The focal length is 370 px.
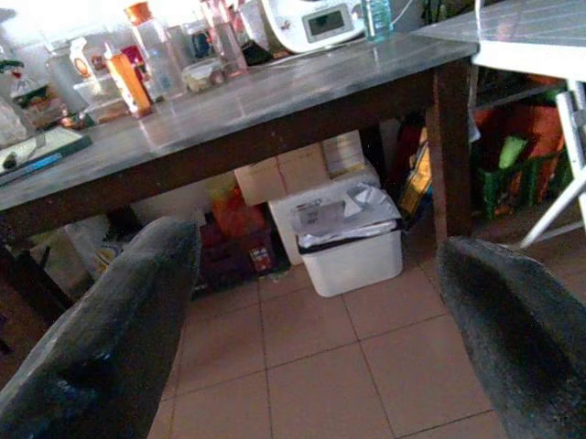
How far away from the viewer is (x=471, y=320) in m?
0.09

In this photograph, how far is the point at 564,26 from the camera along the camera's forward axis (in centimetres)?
58.1

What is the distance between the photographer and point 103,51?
1.12 m

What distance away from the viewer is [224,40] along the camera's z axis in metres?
1.08

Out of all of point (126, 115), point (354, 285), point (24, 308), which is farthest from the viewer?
point (354, 285)

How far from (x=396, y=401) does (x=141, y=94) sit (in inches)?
39.38

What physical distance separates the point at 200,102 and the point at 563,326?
916 mm

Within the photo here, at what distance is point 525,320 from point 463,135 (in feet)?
2.59

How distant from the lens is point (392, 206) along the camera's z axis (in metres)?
1.12

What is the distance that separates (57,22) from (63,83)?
174 mm

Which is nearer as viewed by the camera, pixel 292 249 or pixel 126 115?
pixel 126 115

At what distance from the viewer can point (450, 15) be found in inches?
43.96

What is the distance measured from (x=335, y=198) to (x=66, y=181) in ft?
2.57

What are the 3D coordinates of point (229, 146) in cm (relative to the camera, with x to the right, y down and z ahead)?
(-12.4, -13.3, 69.6)

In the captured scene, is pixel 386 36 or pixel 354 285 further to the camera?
pixel 354 285

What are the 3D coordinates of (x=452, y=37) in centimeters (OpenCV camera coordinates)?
(31.0, -35.8, 73.3)

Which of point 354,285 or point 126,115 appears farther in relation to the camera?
point 354,285

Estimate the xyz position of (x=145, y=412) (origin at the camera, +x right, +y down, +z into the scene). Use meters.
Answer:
(-0.028, 0.036, 0.069)

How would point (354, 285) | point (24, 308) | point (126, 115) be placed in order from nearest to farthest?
point (24, 308) < point (126, 115) < point (354, 285)

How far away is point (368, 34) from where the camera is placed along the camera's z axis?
93.9 cm

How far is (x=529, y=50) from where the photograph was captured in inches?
22.25

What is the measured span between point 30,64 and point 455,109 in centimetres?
117.6

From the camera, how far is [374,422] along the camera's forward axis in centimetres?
88.9
